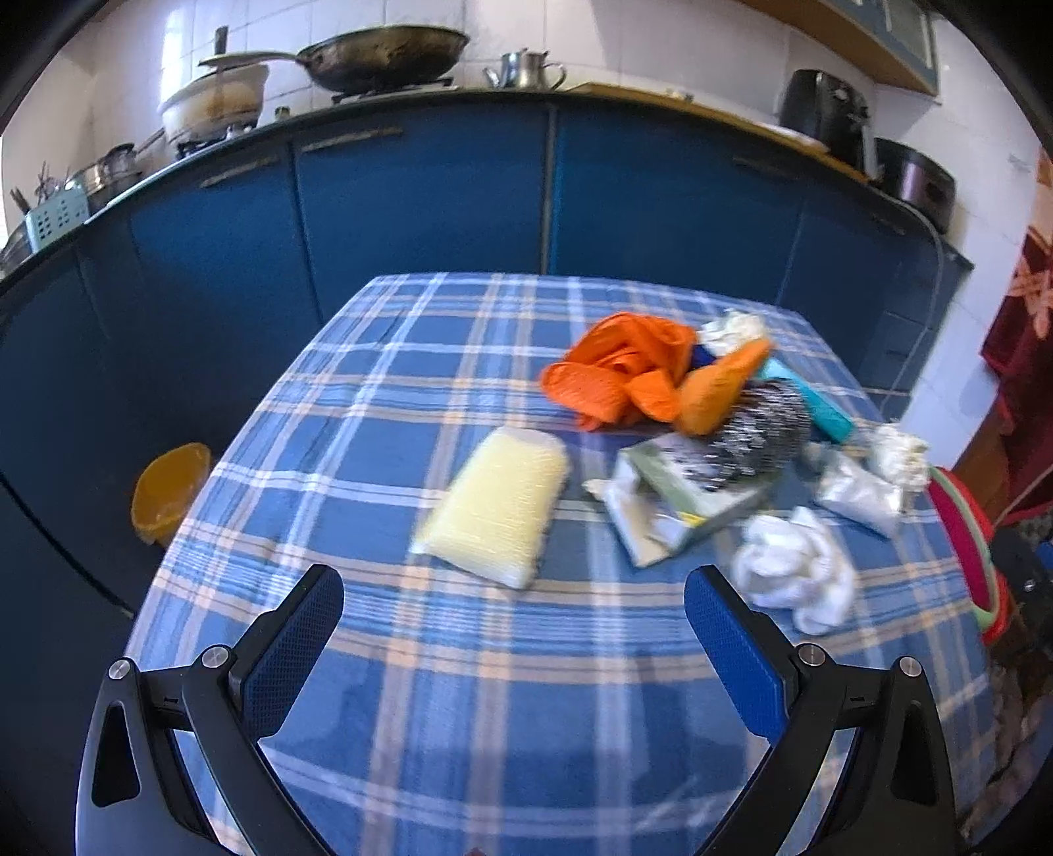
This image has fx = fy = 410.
the yellow sponge est. width	5.1 cm
3D dist the yellow sponge seen at (497, 504) to the checked tablecloth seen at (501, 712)	9.1 cm
